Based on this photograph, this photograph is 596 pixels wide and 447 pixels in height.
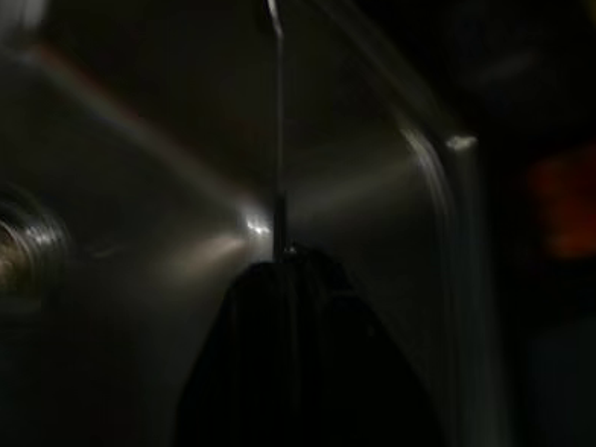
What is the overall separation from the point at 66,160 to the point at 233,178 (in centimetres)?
14.7

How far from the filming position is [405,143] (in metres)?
0.486

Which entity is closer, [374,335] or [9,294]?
[374,335]

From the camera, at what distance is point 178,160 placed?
518mm

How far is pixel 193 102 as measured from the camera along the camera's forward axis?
18.65 inches

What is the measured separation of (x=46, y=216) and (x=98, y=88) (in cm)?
10.5

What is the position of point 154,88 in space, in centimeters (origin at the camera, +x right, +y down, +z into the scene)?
(-11.0, -10.4, 46.0)

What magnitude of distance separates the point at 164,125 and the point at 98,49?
3.58 inches

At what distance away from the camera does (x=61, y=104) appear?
17.95 inches

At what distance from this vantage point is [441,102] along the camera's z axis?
18.91 inches

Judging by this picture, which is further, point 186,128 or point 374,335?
point 186,128

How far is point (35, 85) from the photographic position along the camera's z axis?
44.2 centimetres

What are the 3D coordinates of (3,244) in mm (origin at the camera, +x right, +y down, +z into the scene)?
(-204, 14, 411)

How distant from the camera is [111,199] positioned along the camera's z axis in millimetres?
477

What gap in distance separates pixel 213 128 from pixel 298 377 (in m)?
0.433

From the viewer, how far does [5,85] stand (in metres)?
0.428

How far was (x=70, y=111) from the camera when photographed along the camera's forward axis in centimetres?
46.0

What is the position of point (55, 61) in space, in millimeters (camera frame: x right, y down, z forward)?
(-179, -120, 433)

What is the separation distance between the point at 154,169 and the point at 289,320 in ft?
1.443

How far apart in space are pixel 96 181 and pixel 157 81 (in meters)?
0.093
